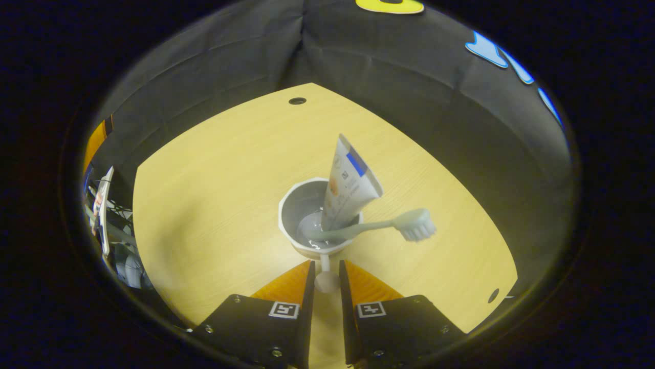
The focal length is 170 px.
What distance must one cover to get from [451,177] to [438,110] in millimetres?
179

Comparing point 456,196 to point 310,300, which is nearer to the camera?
point 310,300

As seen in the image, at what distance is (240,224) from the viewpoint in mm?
223

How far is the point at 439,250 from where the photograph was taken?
0.21 meters

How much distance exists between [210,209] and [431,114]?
520mm

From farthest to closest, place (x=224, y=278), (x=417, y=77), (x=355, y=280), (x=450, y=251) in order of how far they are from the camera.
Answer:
(x=417, y=77)
(x=450, y=251)
(x=224, y=278)
(x=355, y=280)

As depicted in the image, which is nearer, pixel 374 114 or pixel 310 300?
pixel 310 300

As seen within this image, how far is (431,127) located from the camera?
0.32m

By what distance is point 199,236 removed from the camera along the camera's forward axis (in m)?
0.20

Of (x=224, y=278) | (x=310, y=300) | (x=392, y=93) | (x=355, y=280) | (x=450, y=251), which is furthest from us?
(x=392, y=93)

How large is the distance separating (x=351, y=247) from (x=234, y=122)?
1.424 feet

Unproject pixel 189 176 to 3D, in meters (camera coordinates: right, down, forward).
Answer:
(-0.306, -0.032, 0.257)

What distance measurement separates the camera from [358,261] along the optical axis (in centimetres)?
20.8

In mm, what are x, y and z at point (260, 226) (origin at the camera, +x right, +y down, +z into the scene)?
(-103, 64, 225)

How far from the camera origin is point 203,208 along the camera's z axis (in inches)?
8.96

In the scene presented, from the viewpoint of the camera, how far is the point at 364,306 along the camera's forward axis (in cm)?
6.5

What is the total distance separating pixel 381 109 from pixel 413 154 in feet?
0.62

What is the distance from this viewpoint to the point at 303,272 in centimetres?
11.9

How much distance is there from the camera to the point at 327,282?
0.13 meters

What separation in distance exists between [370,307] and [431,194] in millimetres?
280

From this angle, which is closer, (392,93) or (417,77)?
(417,77)

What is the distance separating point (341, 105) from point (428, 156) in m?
0.28

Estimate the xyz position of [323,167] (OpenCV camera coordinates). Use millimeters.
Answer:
(-9, -42, 287)
